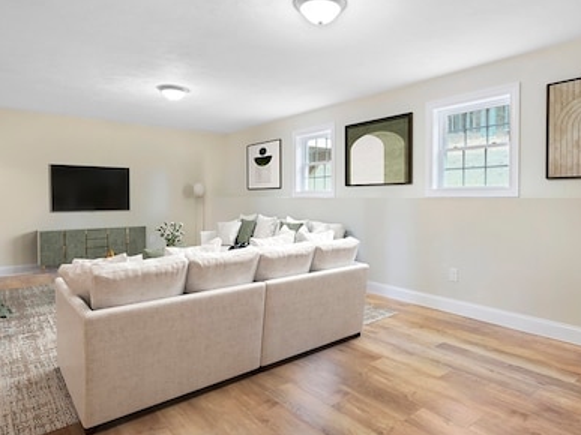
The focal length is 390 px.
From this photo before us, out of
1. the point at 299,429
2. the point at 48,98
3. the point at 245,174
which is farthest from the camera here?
the point at 245,174

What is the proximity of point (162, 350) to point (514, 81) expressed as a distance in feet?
11.8

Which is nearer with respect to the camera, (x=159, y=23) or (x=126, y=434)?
(x=126, y=434)

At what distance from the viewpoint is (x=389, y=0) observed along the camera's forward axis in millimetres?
2488

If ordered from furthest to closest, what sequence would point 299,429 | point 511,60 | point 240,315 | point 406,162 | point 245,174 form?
point 245,174 > point 406,162 > point 511,60 > point 240,315 > point 299,429

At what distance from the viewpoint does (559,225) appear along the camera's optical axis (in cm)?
309

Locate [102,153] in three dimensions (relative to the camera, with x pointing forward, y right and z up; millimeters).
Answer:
(7055, -3152, 1109)

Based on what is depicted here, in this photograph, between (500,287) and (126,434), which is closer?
(126,434)

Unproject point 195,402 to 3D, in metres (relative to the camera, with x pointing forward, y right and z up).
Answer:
(2.43, -0.54, -1.10)

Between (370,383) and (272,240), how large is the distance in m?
1.54

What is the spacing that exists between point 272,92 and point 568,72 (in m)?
3.16

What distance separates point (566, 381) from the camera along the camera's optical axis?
2.42 metres

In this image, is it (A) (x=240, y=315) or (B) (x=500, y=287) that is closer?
(A) (x=240, y=315)

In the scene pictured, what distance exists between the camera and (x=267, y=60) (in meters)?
3.74

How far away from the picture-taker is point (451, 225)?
3.93 meters

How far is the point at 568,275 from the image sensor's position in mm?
3049

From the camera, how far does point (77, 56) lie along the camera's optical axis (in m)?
3.80

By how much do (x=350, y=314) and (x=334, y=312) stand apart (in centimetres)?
20

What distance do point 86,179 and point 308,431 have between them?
621 cm

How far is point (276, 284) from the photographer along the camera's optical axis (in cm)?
278

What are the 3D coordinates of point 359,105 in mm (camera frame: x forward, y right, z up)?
(4977, 931, 1470)

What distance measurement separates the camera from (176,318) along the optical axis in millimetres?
2349

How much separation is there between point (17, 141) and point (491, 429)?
713 centimetres
